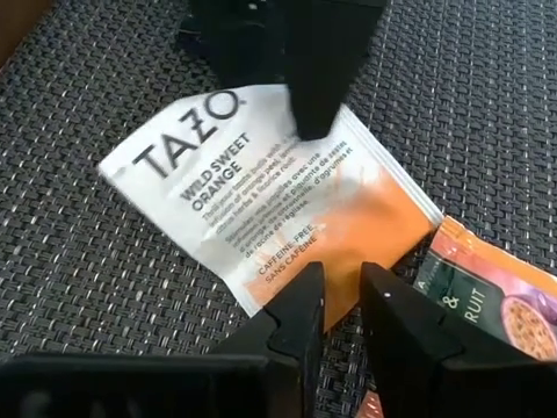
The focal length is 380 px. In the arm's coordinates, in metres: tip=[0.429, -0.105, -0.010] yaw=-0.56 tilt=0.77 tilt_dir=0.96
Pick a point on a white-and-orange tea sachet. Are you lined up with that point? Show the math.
White-and-orange tea sachet: pixel (259, 187)
Spot straight below the gripper: (331, 278)
Error right in the picture ≈ -0.020 m
Error up in the picture ≈ 0.021 m
Picture right, in the arm's axes = (cos(yaw), sin(yaw)) = (cos(-0.56), sin(-0.56)) = (0.847, -0.531)
Picture up, in the arm's axes = (-sin(yaw), cos(yaw)) = (0.531, 0.847)
Move = error right * picture right + error up * picture up = -0.020 * (0.847, -0.531) + 0.021 * (0.531, 0.847) = (-0.006, 0.028) m
Target = tip + move = (0.429, -0.105) + (-0.006, 0.028) = (0.423, -0.077) m
Length of the move = sqrt((-0.006)^2 + 0.028^2) = 0.029 m
Lined up (within 0.02 m)? 0.029 >= 0.02, so no
